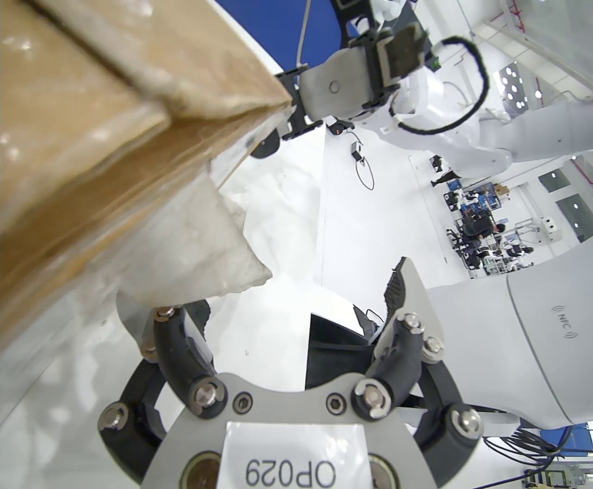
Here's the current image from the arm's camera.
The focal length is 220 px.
<question>Order the point at (324, 284) and the point at (369, 321) by distance to the camera: which is closest?</question>
<answer>the point at (369, 321)</answer>
<question>Which is farther away in this picture, the point at (333, 177) or the point at (517, 179)?</question>
<answer>the point at (517, 179)</answer>
<question>Please determine how far apart the point at (284, 452) and the point at (369, 321) are. Answer in m. Roughly is fine.</question>
<answer>1.0 metres</answer>
<question>distance camera the point at (334, 191)
Answer in m. Roughly is fine.</question>
<answer>2.0 metres</answer>
<question>Determine whether the point at (414, 158) is positioned farther from the camera than the point at (284, 452).</question>
<answer>yes</answer>
